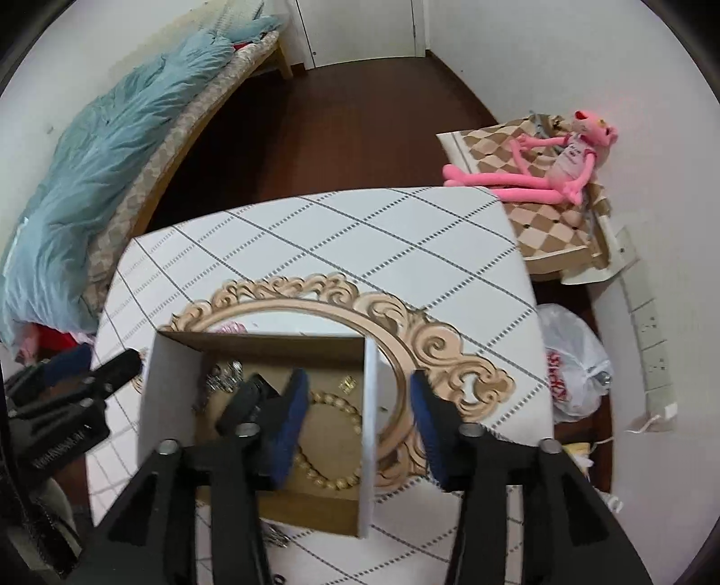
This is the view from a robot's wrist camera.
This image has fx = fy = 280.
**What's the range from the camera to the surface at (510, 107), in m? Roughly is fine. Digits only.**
0.73

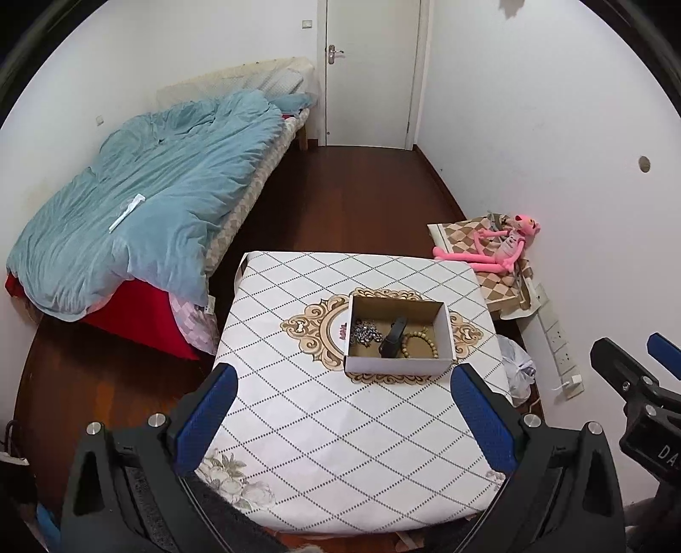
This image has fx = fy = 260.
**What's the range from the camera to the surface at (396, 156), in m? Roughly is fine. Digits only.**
2.19

